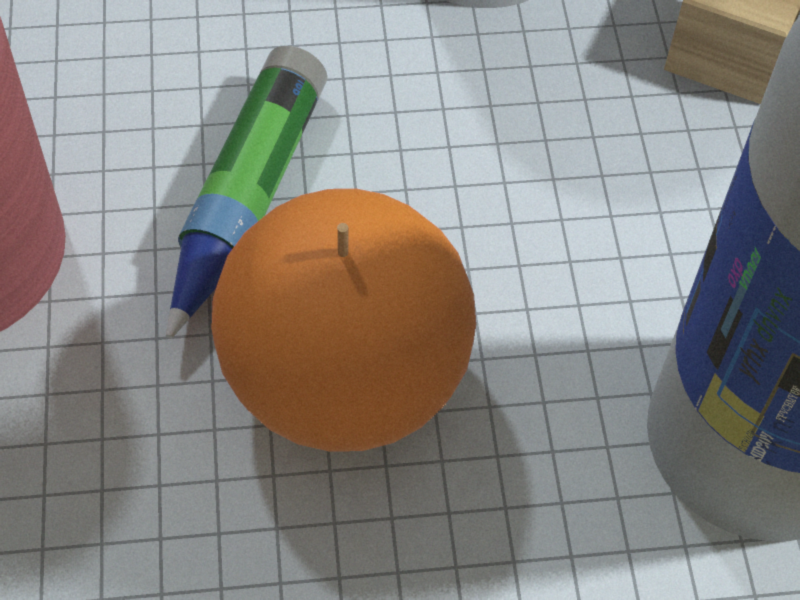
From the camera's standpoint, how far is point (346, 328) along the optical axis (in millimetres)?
322

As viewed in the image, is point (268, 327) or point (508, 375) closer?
point (268, 327)

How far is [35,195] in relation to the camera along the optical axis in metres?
0.365

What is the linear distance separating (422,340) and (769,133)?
0.099 meters

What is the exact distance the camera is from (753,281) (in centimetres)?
28.3

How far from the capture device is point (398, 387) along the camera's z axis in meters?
0.328

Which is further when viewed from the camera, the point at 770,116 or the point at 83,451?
the point at 83,451

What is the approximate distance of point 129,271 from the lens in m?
0.395

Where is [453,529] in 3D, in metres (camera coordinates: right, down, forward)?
(0.013, 0.058, 0.357)

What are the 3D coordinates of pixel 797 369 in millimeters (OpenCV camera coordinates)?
(81, 14, 290)

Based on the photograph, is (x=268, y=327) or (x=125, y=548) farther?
(x=125, y=548)

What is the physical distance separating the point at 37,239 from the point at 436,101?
0.128m

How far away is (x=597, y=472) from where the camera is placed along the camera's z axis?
36.6 cm

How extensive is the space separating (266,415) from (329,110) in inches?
4.85

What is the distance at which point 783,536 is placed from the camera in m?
0.355

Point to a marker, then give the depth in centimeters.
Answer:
[245, 174], 39.1 centimeters

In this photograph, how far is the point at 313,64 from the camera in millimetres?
415

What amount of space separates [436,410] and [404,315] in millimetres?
32
